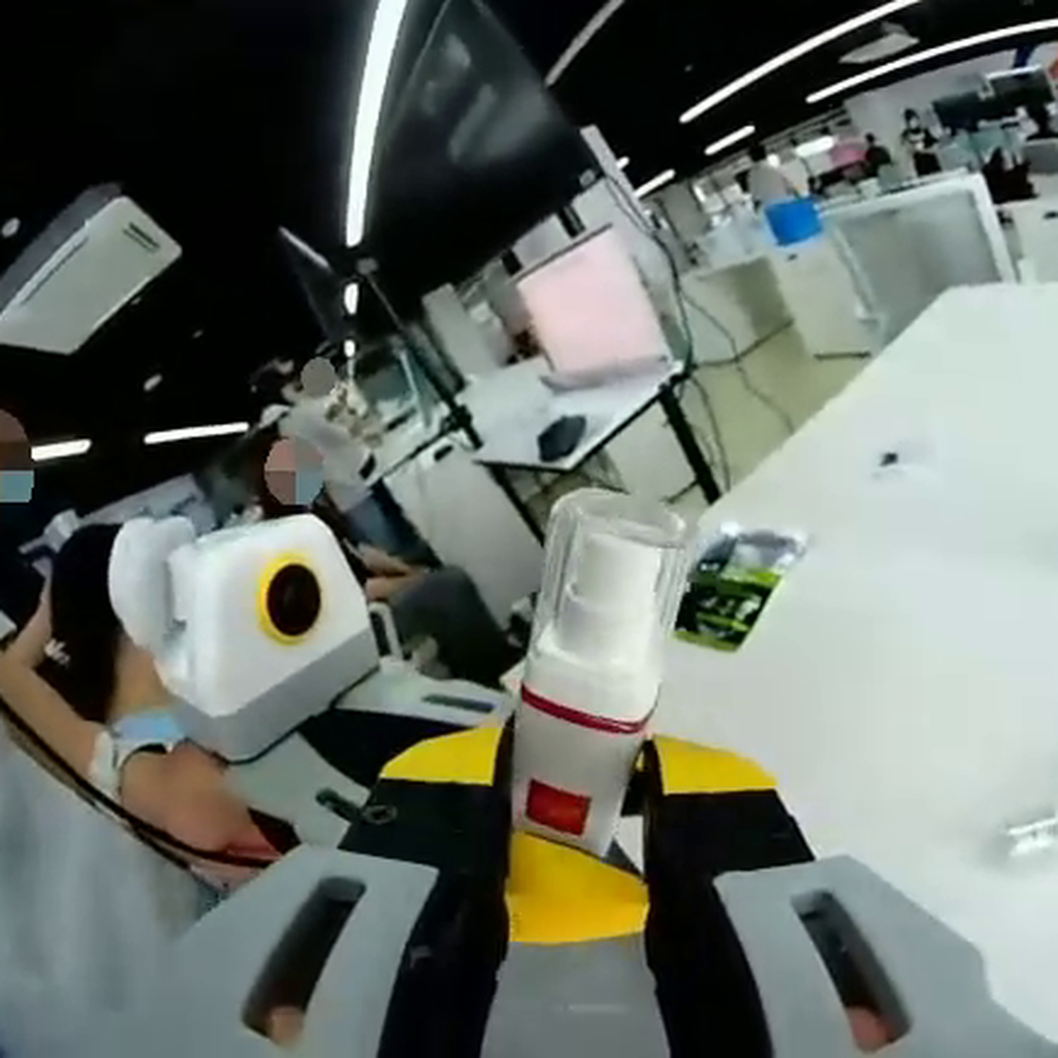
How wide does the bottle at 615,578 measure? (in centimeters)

Something like 2.8 cm.

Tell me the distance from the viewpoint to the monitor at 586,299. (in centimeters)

The depth is 79.2 cm.

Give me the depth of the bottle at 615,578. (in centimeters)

Roughly 9.8 cm.

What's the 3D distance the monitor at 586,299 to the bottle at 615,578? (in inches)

roughly 30.6 in

